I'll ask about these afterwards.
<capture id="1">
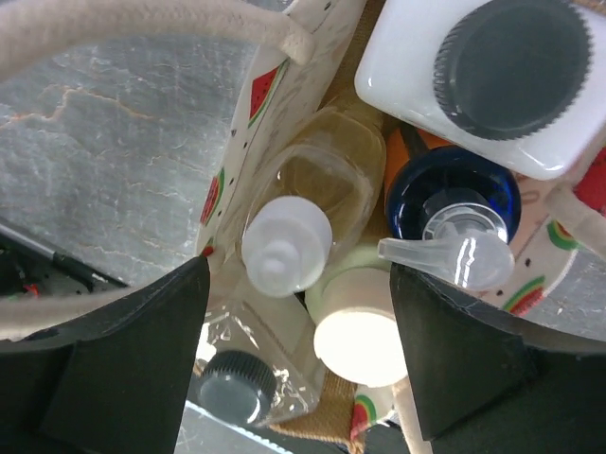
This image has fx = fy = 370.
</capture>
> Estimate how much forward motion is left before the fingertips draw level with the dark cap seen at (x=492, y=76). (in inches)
0.3 inches
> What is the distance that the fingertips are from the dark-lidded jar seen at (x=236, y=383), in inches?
2.3 inches
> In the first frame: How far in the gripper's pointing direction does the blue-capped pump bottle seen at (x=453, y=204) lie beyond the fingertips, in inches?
0.5 inches
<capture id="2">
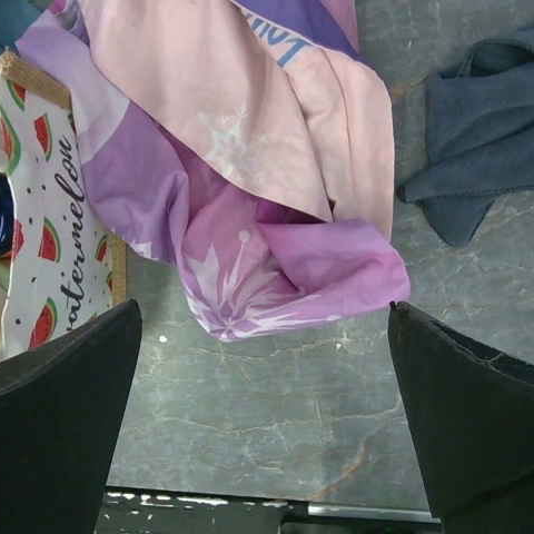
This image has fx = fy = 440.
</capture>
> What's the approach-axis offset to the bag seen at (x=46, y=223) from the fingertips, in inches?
4.2 inches
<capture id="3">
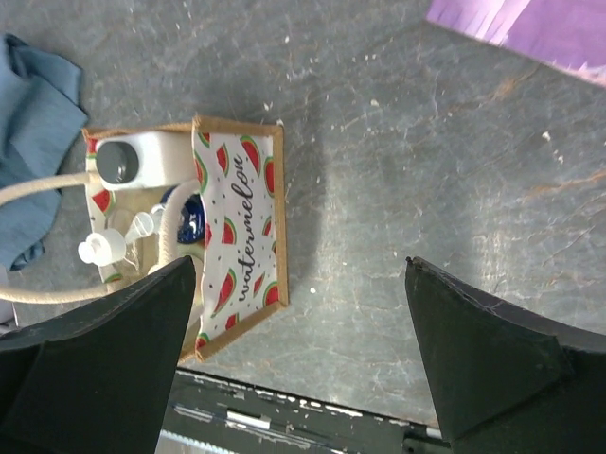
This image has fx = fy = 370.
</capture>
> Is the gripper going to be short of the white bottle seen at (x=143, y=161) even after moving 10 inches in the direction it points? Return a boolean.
false
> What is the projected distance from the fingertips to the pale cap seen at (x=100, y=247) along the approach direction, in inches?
4.2 inches
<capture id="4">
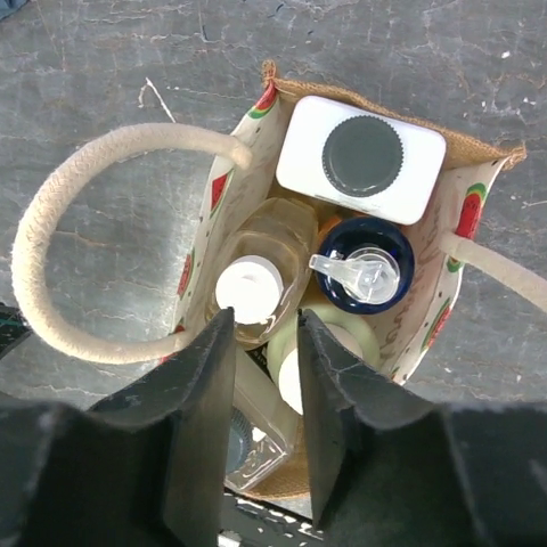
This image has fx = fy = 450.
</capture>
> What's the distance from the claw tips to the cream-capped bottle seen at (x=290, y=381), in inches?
3.8 inches
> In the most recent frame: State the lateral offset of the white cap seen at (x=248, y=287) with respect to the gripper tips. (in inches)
0.3 inches left
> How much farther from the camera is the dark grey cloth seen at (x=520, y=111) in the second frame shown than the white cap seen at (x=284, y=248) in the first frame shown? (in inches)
8.5 inches
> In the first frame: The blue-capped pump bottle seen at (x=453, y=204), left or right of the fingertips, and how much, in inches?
2.3 inches right
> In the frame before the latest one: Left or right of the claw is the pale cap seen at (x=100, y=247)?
left
